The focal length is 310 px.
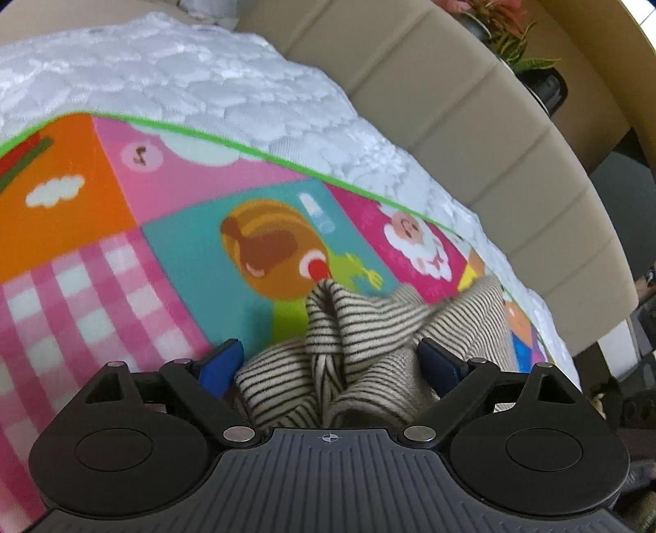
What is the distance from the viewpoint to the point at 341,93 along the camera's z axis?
577mm

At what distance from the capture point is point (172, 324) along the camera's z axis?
136mm

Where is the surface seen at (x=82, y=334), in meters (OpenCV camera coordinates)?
(-0.111, 0.029, 0.102)

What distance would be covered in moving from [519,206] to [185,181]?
0.717 meters

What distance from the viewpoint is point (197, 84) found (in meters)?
0.286

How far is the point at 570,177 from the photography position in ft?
1.796

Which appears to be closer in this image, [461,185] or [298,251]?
[298,251]

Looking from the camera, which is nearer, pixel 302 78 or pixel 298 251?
pixel 298 251

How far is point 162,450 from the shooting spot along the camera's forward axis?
5.1cm

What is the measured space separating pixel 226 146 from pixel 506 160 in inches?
24.47

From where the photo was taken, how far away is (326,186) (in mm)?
304

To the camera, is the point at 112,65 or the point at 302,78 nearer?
the point at 112,65

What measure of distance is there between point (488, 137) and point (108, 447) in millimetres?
743

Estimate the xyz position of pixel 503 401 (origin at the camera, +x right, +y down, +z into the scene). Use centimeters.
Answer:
(5.4, 4.1, 7.8)

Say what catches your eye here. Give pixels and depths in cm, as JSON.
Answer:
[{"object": "bed", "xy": [185, 78], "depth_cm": 27.8}]

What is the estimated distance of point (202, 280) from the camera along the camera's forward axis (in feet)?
0.522

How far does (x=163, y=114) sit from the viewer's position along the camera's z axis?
0.720ft

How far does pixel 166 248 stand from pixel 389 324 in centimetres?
12.5
